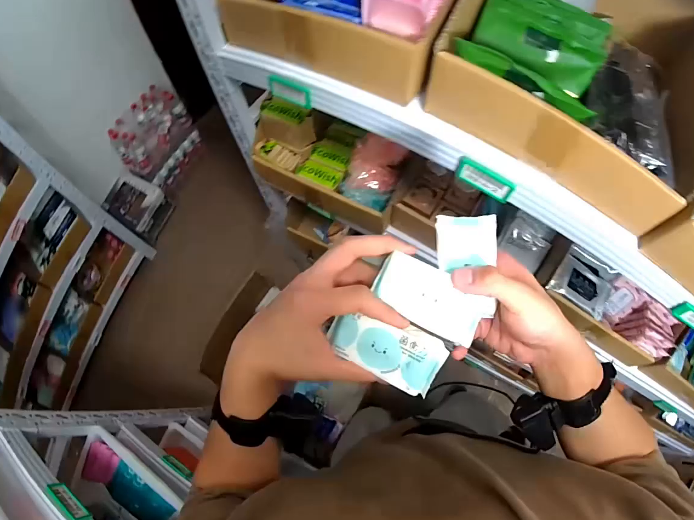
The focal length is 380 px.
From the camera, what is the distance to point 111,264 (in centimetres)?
148.4

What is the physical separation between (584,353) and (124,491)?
2.632 feet

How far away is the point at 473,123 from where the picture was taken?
1.270 ft

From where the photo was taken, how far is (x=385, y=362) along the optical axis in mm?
281

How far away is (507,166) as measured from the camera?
0.397 metres

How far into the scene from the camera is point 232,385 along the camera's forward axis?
1.027 feet

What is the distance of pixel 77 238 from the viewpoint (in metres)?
1.178

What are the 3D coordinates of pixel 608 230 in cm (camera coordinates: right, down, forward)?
(31.1, -4.3, 37.0)

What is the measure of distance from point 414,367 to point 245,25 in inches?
19.53

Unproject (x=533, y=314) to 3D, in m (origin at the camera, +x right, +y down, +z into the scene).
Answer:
(0.141, 0.040, 0.257)

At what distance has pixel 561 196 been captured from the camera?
382 millimetres

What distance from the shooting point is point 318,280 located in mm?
288

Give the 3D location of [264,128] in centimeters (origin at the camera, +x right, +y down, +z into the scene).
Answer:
(-17.0, -26.2, 70.4)

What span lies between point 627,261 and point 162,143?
1.820m

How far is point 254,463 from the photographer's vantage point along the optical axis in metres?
0.321

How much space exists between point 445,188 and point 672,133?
44.6 cm

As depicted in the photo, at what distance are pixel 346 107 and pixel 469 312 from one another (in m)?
0.309

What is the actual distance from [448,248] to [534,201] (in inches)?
7.49
